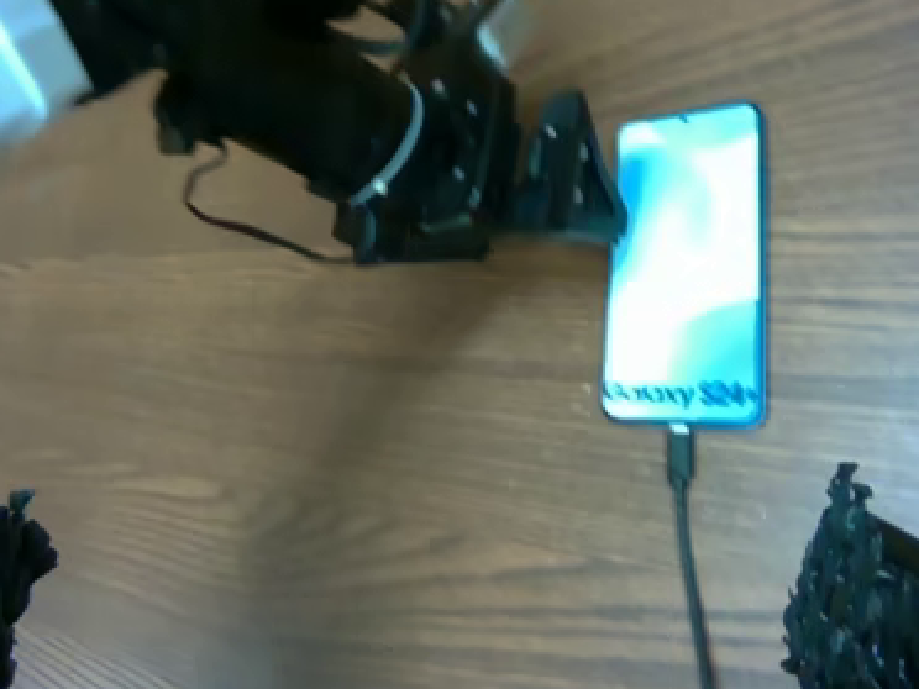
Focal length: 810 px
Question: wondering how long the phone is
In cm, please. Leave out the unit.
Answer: 15.6

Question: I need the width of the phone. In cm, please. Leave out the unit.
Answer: 7.1

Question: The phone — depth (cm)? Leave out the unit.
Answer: 38.1

